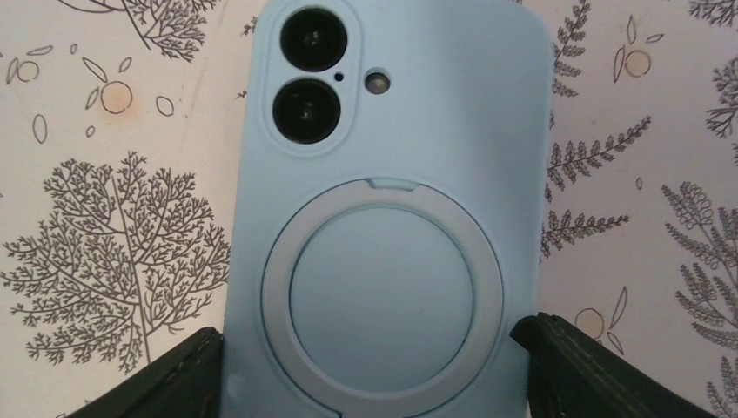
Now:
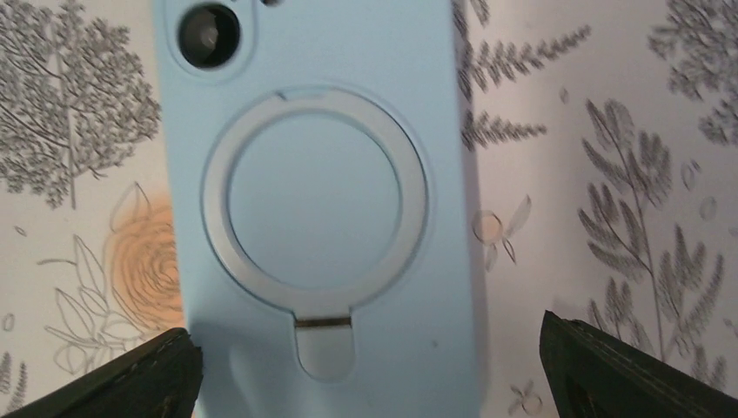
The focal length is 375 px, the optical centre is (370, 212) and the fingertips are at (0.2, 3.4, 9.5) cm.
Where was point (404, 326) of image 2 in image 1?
out of view
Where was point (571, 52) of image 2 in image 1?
[637, 142]
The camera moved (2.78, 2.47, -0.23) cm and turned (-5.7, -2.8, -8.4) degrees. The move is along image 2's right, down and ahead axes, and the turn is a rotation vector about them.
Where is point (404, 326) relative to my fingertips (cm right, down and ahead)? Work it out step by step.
Same point in image 1: out of view, so can't triangulate
Depth by eye ≈ 9.9 cm
Right of the camera = (x - centre x) · depth / focal length = (404 - 370) · 9.9 / 375 = 0.9 cm
Down from the camera = (y - centre y) · depth / focal length = (326 - 212) · 9.9 / 375 = 3.0 cm
Offset = (right, down, depth) - fingertips = (0.9, 3.0, 9.9) - (0.2, 3.4, 9.5) = (0.7, -0.4, 0.4) cm
Is that point where the fingertips would close? yes
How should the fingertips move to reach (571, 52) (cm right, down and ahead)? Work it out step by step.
Same point in image 1: (637, 142)
Lens distortion: small
Without the rotation = (637, 142) rotated by (5.7, 2.8, 8.4) degrees = (682, 143)
Disparity in x = 682 - 571 = 111 px
Pixels from centre = 682 - 370 = 312 px
Depth = (focal length · move right - pixels from centre · move ahead) / disparity = (375 · 2.78 - 312 · (-0.23)) / 111 = (1042.5 - (-71.76)) / 111 = 1114.26 / 111 = 10.0 cm
Right of the camera = (x - centre x) · depth / focal length = (571 - 370) · 10.0 / 375 = 5.4 cm
Down from the camera = (y - centre y) · depth / focal length = (52 - 212) · 10.0 / 375 = -4.3 cm
Offset = (right, down, depth) - fingertips = (5.4, -4.3, 10.0) - (0.2, 3.4, 9.5) = (5.2, -7.7, 0.5) cm
Is that point where the fingertips would close? no
